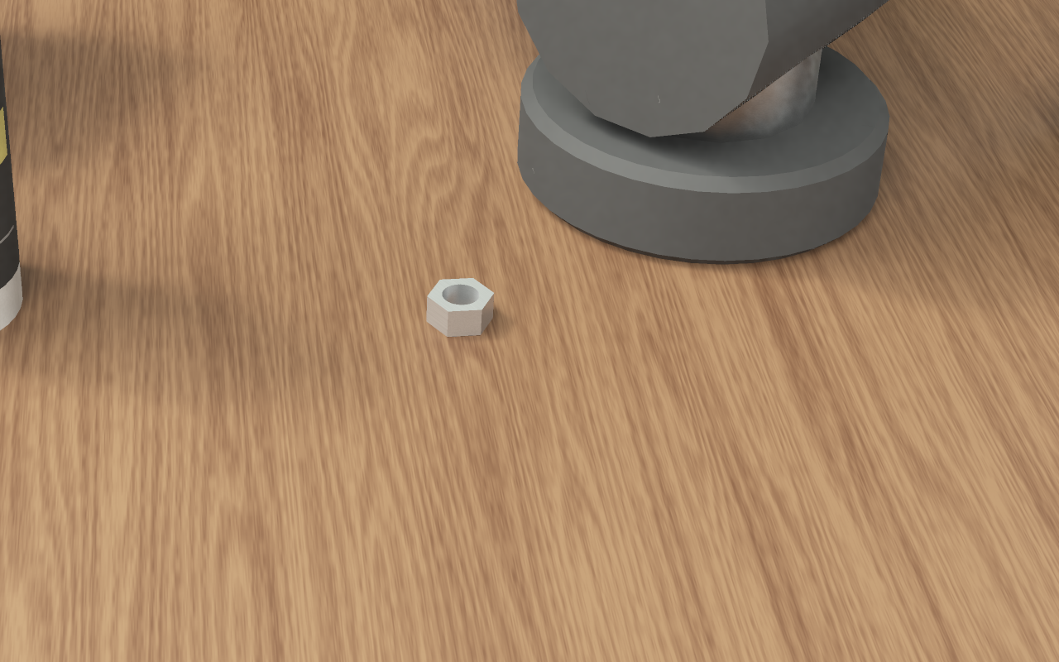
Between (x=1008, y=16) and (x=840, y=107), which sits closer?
(x=840, y=107)

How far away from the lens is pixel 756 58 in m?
0.72

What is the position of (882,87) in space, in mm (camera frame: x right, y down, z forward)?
(141, -97, 896)

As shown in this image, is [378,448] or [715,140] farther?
[715,140]

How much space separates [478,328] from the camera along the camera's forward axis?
73.2cm

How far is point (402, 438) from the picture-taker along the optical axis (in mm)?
686

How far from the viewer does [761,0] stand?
712mm

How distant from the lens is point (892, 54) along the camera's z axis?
3.023 feet

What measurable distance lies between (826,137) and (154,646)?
315mm

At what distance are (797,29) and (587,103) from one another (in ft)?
0.27

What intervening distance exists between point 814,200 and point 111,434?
25.4 cm

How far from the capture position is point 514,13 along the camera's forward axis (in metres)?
0.93

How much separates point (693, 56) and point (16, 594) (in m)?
0.28

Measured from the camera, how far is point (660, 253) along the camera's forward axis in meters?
0.77

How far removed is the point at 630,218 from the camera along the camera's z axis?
0.77 meters

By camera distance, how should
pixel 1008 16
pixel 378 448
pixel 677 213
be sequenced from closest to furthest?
pixel 378 448 → pixel 677 213 → pixel 1008 16

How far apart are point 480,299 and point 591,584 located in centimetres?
13.4

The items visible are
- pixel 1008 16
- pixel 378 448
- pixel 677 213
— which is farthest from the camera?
pixel 1008 16

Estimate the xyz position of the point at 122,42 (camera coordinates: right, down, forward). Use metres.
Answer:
(-0.162, -0.115, 0.894)

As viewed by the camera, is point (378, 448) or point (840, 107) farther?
point (840, 107)

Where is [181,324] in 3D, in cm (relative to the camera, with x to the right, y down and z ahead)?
(-11.3, -0.2, 73.0)

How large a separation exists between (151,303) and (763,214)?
20.8 cm

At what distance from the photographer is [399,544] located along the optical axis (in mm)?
643
